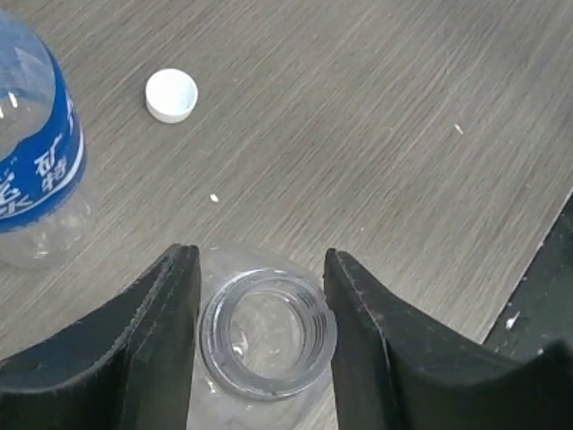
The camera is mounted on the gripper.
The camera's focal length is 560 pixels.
pixel column 103, row 48 depth value	34.5 cm.
pixel column 453, row 285 depth value	37.3 cm.
pixel column 433, row 17 depth value	42.5 cm.
